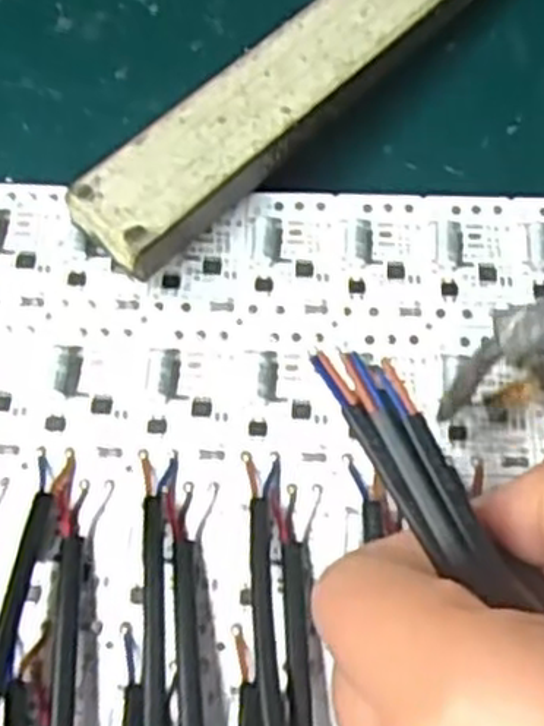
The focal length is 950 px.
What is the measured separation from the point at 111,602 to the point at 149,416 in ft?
0.147

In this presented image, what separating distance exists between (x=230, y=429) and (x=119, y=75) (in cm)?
13.1

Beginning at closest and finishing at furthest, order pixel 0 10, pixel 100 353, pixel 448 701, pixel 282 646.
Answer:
pixel 448 701
pixel 282 646
pixel 100 353
pixel 0 10

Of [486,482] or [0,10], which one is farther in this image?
[0,10]

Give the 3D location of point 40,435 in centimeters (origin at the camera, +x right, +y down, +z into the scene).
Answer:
(-5.8, 1.7, 24.8)

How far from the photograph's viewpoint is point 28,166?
0.291 metres

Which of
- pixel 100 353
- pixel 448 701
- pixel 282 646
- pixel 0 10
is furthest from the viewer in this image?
pixel 0 10

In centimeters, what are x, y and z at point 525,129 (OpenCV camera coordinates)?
(8.3, -7.6, 29.7)

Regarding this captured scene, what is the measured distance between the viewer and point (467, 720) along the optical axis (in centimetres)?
15.0

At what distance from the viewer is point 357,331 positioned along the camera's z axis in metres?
0.258

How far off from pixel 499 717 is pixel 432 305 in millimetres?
131

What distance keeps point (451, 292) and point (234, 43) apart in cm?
11.9

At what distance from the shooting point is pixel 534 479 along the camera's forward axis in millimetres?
206

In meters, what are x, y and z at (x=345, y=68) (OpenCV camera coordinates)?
(0.022, -0.087, 0.269)

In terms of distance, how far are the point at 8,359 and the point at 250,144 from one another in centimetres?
8.6

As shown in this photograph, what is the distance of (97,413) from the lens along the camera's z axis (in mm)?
250

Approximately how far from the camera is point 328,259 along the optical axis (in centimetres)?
26.5

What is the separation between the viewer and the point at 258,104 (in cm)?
26.1

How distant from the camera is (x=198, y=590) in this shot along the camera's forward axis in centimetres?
23.6

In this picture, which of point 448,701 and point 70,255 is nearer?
point 448,701

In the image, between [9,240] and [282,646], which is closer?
[282,646]

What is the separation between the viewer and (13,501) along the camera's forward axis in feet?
0.797

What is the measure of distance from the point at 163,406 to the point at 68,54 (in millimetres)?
133
